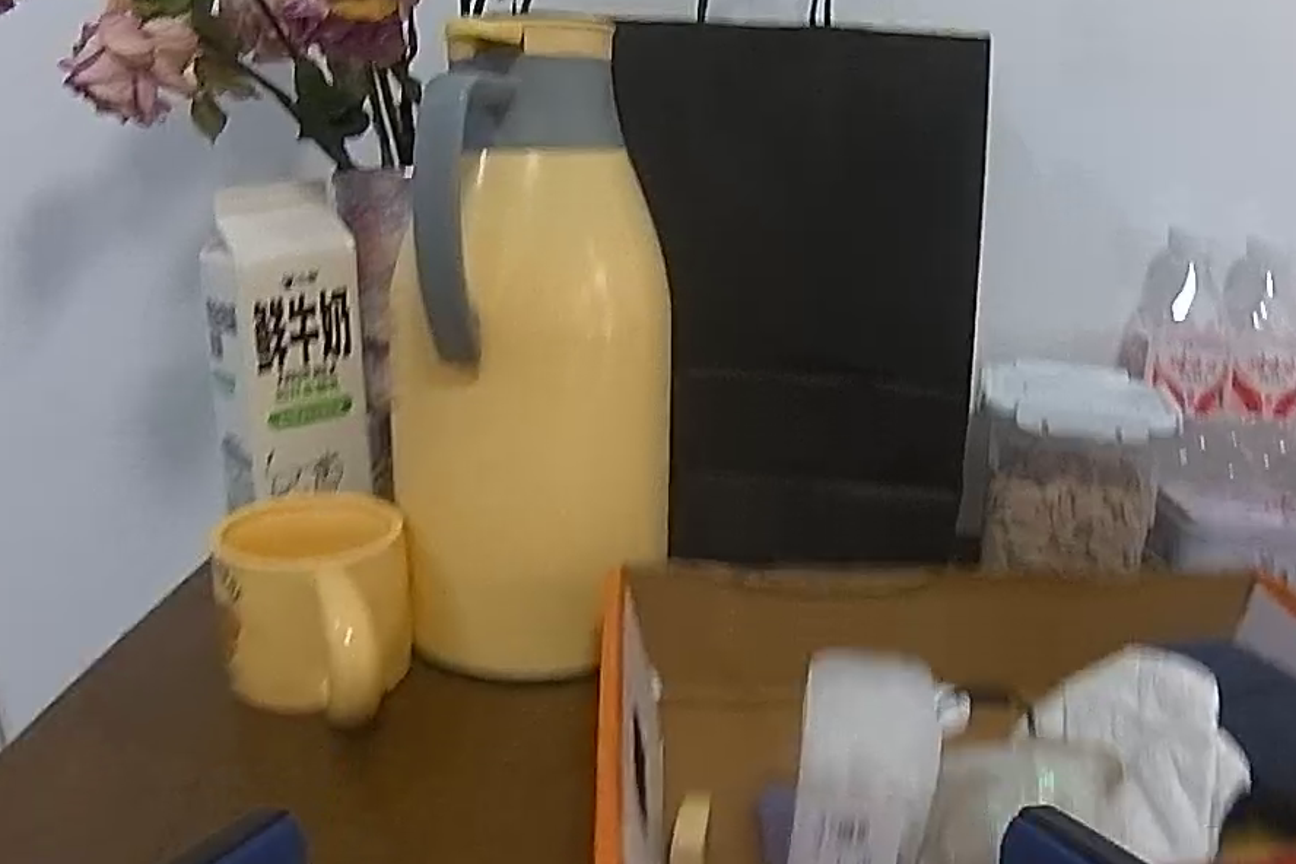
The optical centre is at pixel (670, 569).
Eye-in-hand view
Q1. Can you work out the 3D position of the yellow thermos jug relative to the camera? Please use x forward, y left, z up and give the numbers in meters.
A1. (0.465, 0.055, 0.120)

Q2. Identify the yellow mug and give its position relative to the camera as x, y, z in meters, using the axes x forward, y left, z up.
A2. (0.461, 0.151, -0.012)

